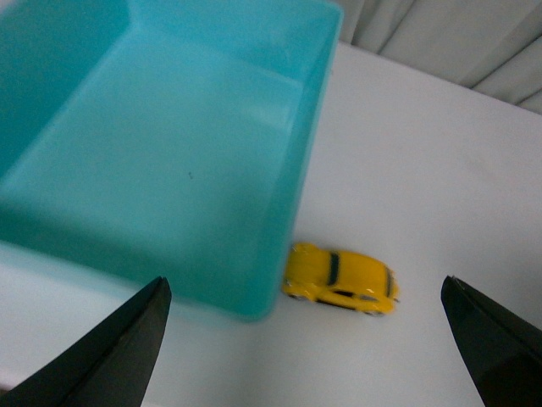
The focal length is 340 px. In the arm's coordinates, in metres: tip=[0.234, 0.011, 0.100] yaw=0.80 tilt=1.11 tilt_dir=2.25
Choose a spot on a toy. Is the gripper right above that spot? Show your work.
Toy: at (341, 279)
Spot straight below the gripper: (220, 366)
Error right in the picture ~ 0.089 m
Error up in the picture ~ 0.064 m
Picture right, in the arm's axes = (cos(yaw), sin(yaw)) = (cos(0.80), sin(0.80)) = (0.697, 0.717)
Picture up, in the arm's axes = (-sin(yaw), cos(yaw)) = (-0.717, 0.697)
Move = error right * picture right + error up * picture up = 0.089 * (0.697, 0.717) + 0.064 * (-0.717, 0.697) = (0.016, 0.108) m
Target = tip + move = (0.234, 0.011) + (0.016, 0.108) = (0.250, 0.119) m
Length of the move = sqrt(0.016**2 + 0.108**2) = 0.109 m
Lined up (within 0.02 m)? 0.109 >= 0.02, so no
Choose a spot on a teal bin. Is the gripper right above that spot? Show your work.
Teal bin: at (158, 119)
Spot straight below the gripper: (220, 366)
Error right in the picture ~ -0.088 m
Error up in the picture ~ 0.240 m
Picture right, in the arm's axes = (cos(yaw), sin(yaw)) = (cos(0.80), sin(0.80)) = (0.697, 0.717)
Picture up, in the arm's axes = (-sin(yaw), cos(yaw)) = (-0.717, 0.697)
Move = error right * picture right + error up * picture up = -0.088 * (0.697, 0.717) + 0.240 * (-0.717, 0.697) = (-0.233, 0.104) m
Target = tip + move = (0.234, 0.011) + (-0.233, 0.104) = (0.001, 0.115) m
Length of the move = sqrt((-0.233)**2 + 0.104**2) = 0.255 m
Lined up (within 0.02 m)? 0.255 >= 0.02, so no
